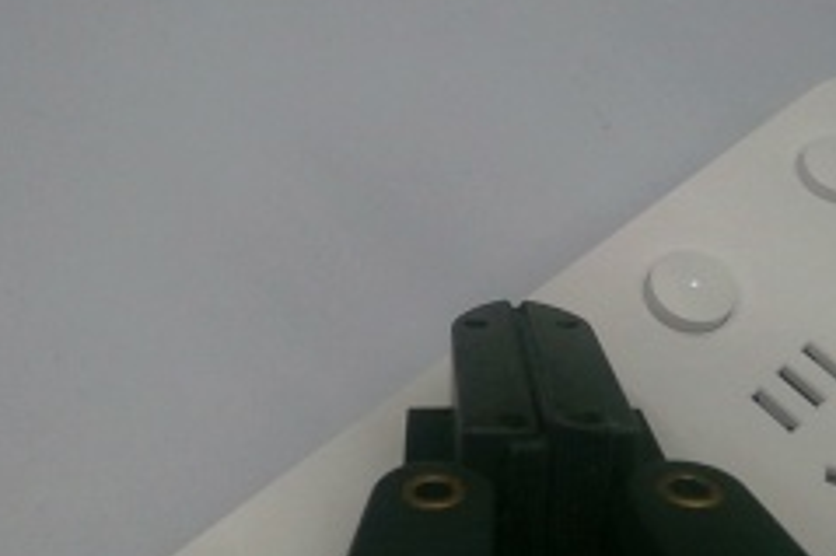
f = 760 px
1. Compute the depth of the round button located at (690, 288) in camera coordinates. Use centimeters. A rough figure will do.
12 centimeters
